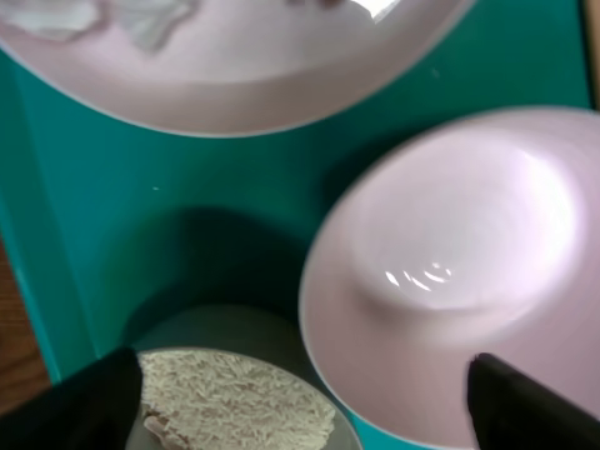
Query: Is the distance from the camera to pixel (349, 416) greater than the distance to pixel (130, 298)?
Result: No.
Query: What distance is there between pixel (595, 280) and pixel (80, 74)? Roughly is fine. Use a full sentence.
Result: Taking depth into account, pixel (595, 280) and pixel (80, 74) are 197 millimeters apart.
Query: Is pixel (176, 251) less than 350 millimeters from the camera?
Result: Yes.
Query: How far does pixel (595, 280) lie from the point of view of this shot? Roughly is fine. Use a full sentence.
Result: The camera sees pixel (595, 280) at a depth of 144 millimeters.
Query: what is distance between pixel (349, 416) and pixel (176, 251)
Roughly is fine. Use a full sentence.
Result: From pixel (349, 416) to pixel (176, 251) it is 100 millimeters.
